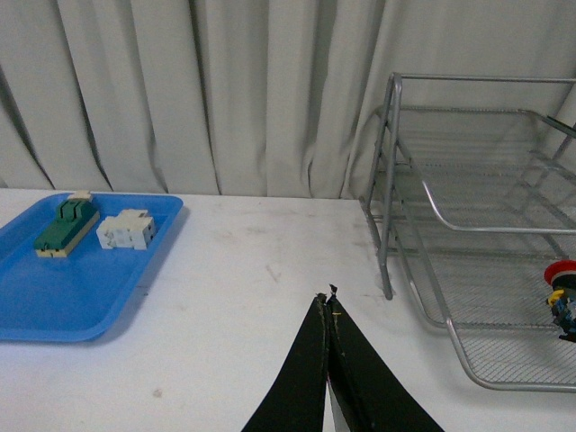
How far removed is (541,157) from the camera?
616 millimetres

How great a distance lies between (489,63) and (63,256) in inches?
28.38

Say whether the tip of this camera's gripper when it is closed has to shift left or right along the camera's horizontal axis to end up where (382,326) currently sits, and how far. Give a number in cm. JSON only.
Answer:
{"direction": "right", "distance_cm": 10.7}

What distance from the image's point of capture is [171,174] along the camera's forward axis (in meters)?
0.686

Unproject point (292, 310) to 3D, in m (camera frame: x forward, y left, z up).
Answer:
(0.465, -0.005, -0.115)

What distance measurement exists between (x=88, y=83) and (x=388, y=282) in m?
0.571

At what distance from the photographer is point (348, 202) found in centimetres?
70.9

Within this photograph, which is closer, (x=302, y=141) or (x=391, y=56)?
(x=391, y=56)

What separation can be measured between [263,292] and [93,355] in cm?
21.4

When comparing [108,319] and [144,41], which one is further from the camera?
[144,41]

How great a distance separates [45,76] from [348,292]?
59.4cm

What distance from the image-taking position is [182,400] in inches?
14.15

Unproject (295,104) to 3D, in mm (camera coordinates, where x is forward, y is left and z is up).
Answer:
(589, -13, 191)

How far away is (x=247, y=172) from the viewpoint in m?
0.677

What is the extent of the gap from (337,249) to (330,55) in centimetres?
30.0

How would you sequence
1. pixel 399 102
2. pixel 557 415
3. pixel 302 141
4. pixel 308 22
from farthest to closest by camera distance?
pixel 302 141 → pixel 308 22 → pixel 399 102 → pixel 557 415

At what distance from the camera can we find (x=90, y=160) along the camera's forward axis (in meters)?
0.680

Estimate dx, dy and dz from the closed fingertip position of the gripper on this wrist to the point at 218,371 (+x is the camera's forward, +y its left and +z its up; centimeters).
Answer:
(28.6, 8.4, -14.1)

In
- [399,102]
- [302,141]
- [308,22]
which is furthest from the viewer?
[302,141]

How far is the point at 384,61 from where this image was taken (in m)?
0.544

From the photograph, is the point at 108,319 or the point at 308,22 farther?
the point at 308,22

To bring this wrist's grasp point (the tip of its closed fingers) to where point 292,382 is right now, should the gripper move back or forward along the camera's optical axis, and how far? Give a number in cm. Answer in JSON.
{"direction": "back", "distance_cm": 3.5}

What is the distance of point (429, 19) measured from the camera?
20.24 inches

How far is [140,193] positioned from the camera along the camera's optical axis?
72.2 centimetres

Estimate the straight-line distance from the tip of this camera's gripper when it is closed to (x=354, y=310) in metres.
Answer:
0.384

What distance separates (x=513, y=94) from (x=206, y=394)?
61.8 centimetres

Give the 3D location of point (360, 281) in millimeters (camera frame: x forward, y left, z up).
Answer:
(513, -104, -86)
